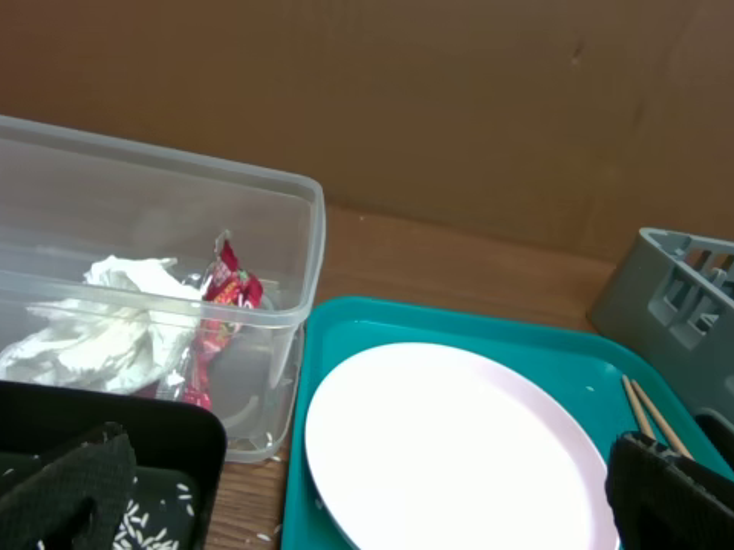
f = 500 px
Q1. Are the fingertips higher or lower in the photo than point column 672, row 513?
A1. higher

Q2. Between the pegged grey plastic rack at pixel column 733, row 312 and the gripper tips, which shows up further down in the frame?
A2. the gripper tips

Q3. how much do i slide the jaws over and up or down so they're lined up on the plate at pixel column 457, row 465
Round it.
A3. right by 5 centimeters, down by 16 centimeters

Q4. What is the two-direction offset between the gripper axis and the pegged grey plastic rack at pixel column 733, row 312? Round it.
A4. right by 27 centimeters, down by 11 centimeters

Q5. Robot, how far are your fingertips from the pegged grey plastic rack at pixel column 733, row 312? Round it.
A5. 39 centimeters

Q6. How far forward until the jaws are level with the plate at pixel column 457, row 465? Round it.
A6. 15 centimeters

